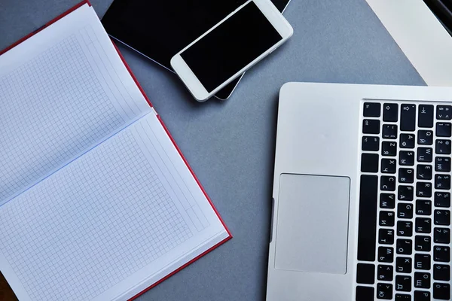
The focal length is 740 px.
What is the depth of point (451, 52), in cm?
83.9
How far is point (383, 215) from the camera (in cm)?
80.3
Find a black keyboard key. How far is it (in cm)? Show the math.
Location: (368, 217)
Edge pixels: (366, 260), (369, 175)
Apparent span = √((369 - 366)² + (260 - 175)²) = 85 px
True span ≈ 9.3 cm
Depth = focal length · true span / apparent span = 740 · 9.3 / 85 = 81.0 cm
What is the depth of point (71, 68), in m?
0.884
